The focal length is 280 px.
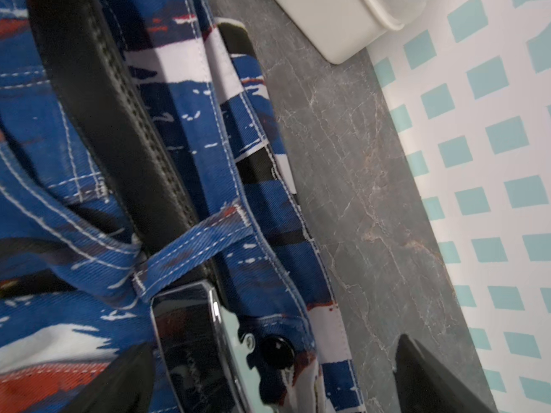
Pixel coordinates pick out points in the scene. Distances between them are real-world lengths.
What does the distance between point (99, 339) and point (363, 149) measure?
0.28 meters

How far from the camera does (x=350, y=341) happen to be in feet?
0.82

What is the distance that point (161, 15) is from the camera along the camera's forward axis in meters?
0.13

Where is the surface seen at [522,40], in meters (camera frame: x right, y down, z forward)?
(0.245, -0.153, 0.289)

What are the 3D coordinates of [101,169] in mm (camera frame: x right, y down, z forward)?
(-71, -14, 114)

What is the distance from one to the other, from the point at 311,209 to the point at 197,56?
151 mm

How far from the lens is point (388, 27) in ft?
0.84

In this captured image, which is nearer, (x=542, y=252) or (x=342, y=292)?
(x=342, y=292)

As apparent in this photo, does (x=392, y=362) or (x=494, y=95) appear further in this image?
(x=494, y=95)

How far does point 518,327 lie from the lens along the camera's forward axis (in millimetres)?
374

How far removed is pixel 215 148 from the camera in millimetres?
137

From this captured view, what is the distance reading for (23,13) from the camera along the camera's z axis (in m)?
0.12

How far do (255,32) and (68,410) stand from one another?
0.27 metres

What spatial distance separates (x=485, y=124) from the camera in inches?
13.05

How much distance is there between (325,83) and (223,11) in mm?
116

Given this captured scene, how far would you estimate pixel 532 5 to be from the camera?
0.908 feet

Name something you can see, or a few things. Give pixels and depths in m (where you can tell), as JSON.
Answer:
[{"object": "bare grey table", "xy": [349, 179], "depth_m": 0.289}, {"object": "white box", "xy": [342, 6], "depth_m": 0.255}, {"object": "belt", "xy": [106, 106]}]

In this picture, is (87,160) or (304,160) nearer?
(87,160)
